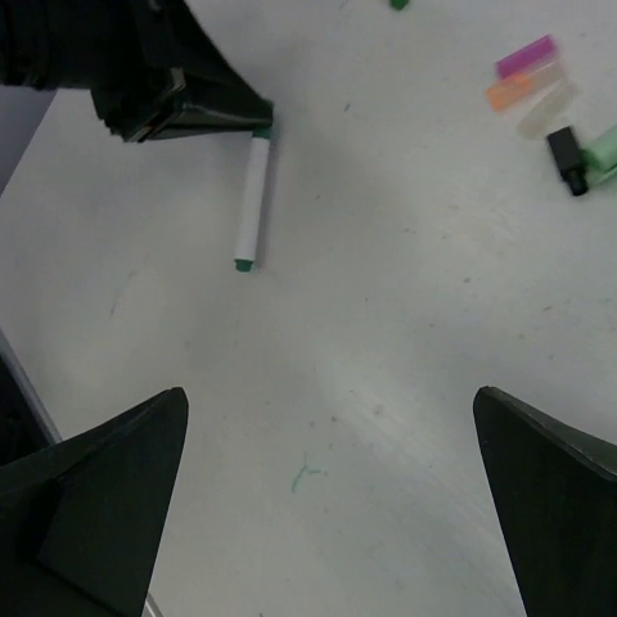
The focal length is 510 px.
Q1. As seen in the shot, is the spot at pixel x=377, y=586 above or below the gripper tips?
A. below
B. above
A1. A

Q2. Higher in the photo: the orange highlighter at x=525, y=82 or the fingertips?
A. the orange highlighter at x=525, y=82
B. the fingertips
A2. A

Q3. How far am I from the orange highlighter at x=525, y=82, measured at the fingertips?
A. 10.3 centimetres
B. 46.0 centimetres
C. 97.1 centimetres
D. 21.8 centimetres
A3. D

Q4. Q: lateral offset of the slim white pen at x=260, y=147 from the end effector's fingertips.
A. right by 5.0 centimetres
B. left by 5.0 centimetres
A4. B

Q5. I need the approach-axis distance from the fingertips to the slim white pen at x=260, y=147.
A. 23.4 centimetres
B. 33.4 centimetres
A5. A

